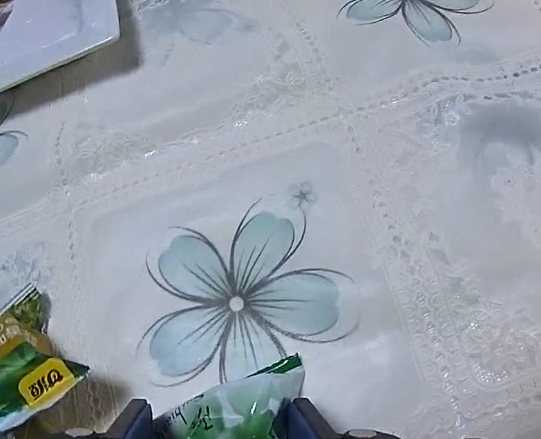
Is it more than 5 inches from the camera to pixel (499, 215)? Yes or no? Yes
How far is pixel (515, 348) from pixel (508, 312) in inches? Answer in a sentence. I'd say 0.5 inches.
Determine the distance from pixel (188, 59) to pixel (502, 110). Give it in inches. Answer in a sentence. The distance is about 5.9 inches.
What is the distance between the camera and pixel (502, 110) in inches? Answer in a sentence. The depth is 8.1 inches.
